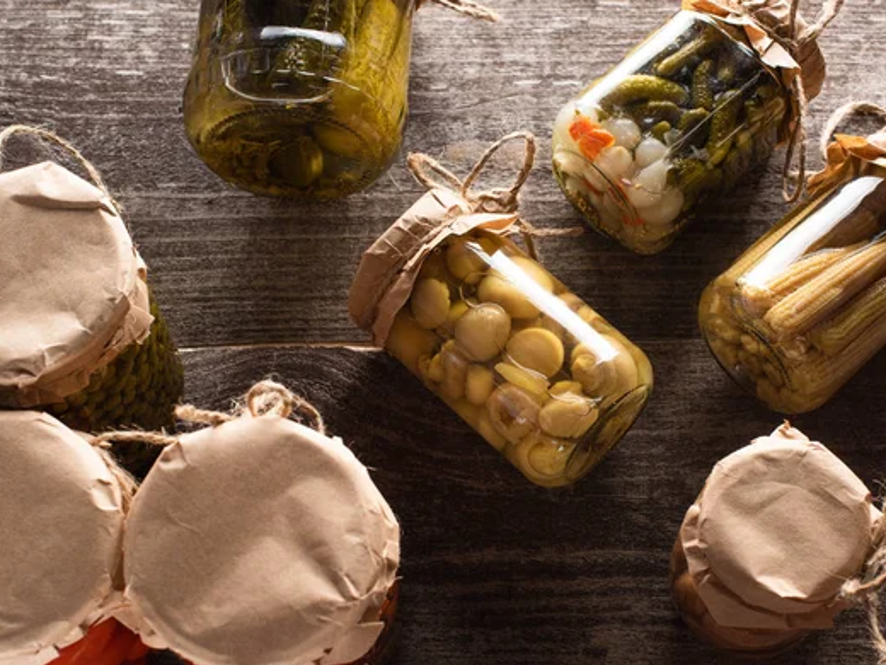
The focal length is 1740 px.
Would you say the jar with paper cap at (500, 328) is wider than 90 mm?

no

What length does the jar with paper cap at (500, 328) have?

14 cm

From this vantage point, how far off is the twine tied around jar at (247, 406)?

62 cm

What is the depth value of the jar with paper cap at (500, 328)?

67 cm

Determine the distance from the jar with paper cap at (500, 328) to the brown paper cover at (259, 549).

14 cm

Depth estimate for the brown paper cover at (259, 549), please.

59 cm

